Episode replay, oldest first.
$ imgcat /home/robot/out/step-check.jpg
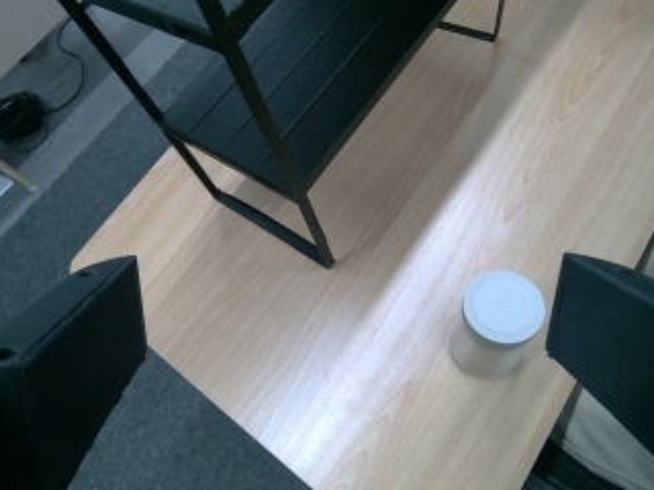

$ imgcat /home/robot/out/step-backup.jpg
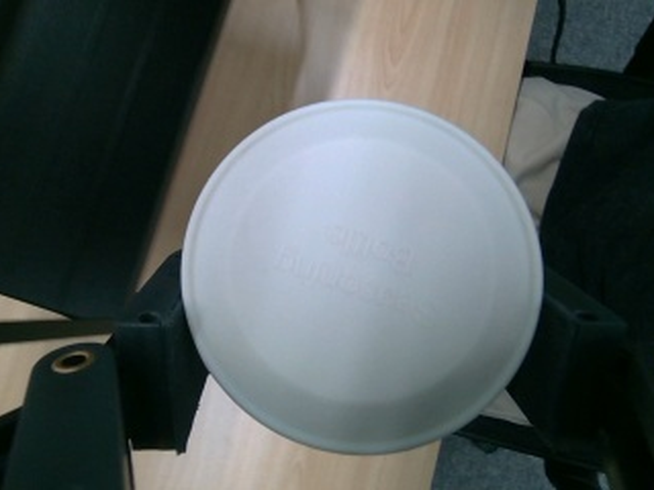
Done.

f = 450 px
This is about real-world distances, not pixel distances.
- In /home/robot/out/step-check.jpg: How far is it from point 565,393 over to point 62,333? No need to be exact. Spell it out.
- Fifty-three centimetres.
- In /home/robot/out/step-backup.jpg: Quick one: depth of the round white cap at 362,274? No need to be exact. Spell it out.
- Eight centimetres.
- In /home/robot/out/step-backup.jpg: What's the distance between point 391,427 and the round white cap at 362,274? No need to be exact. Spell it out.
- Three centimetres.
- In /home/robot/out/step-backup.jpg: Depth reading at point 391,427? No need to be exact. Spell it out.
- Eight centimetres.
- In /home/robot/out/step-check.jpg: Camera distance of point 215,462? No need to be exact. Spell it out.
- One hundred fourteen centimetres.
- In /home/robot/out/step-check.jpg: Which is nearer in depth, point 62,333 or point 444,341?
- Point 62,333.
